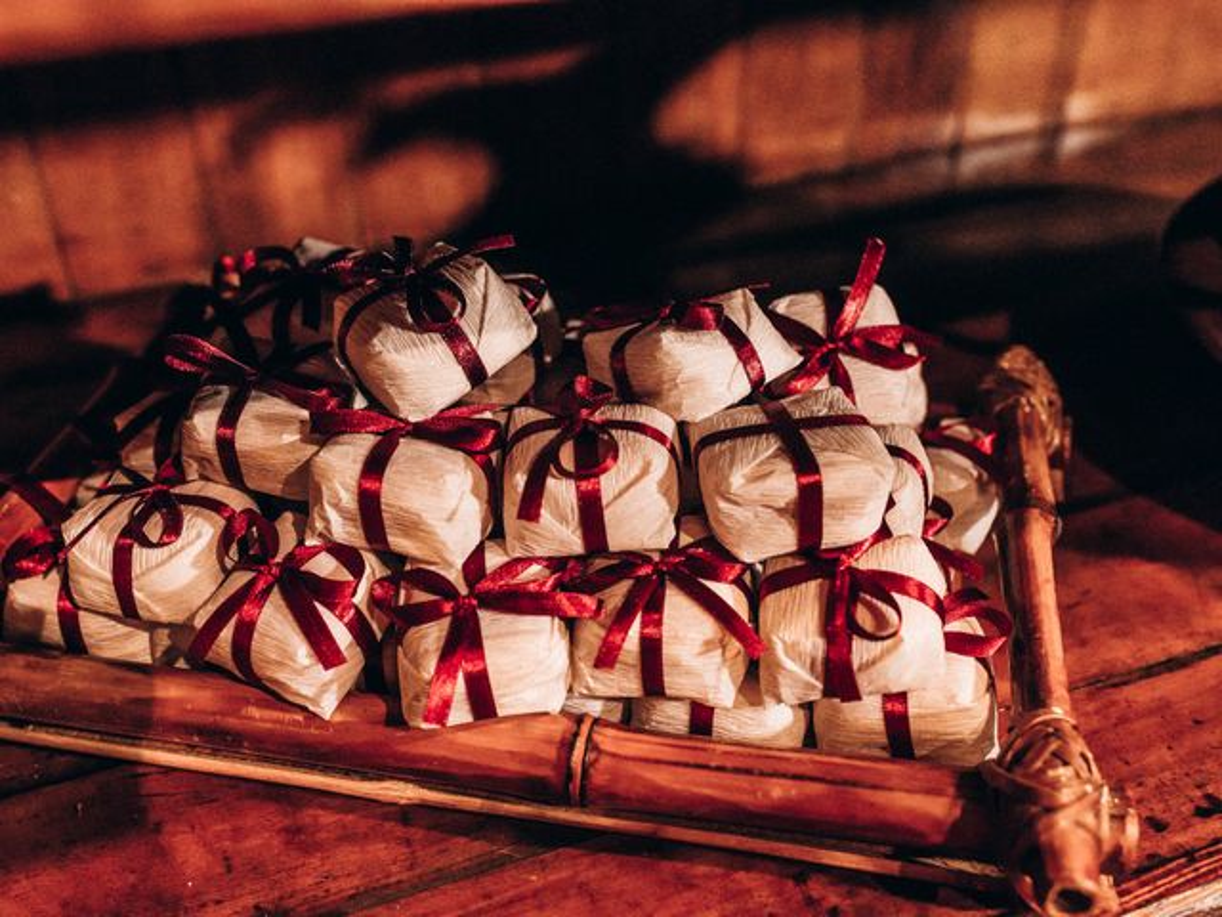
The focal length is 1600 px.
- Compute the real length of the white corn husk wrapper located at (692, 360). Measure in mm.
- Roughly 60 mm.
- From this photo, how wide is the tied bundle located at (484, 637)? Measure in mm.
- That'd be about 57 mm.
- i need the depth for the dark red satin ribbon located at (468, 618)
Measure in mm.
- 438 mm, roughly.
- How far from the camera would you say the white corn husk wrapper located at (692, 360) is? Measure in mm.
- 451 mm or so.
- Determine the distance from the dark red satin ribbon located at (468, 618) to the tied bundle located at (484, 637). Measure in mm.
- 7 mm
